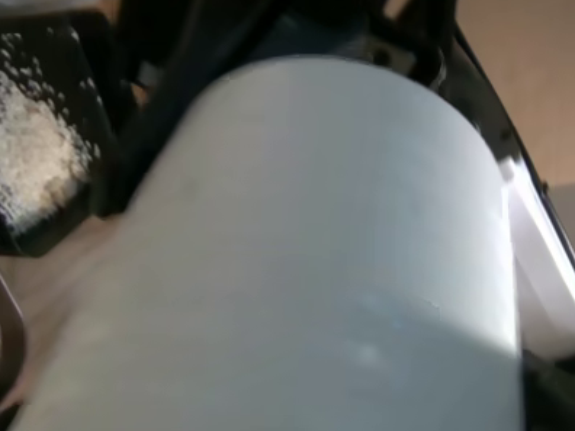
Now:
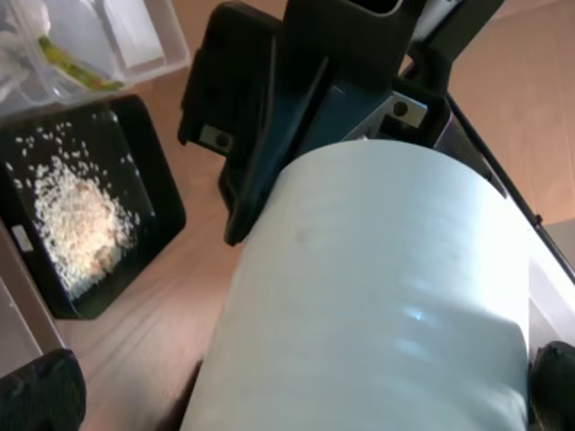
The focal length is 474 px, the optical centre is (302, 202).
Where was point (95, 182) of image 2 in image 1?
[48, 105]
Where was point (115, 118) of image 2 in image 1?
[75, 35]
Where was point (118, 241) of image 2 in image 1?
[73, 173]
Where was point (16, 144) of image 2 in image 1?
out of view
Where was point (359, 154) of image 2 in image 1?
moved
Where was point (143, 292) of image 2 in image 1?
[99, 230]
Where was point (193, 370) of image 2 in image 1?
hidden
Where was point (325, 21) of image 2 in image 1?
moved
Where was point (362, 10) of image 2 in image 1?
moved
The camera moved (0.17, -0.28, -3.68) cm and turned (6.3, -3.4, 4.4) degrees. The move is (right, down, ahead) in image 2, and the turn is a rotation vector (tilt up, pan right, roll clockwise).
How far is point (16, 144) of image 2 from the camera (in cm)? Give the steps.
Match in image 1: out of view, so can't triangulate
Estimated depth ≈ 43.7 cm
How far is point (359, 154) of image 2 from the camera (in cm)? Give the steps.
Match in image 1: it moved, so can't triangulate
Estimated depth ≈ 10.9 cm
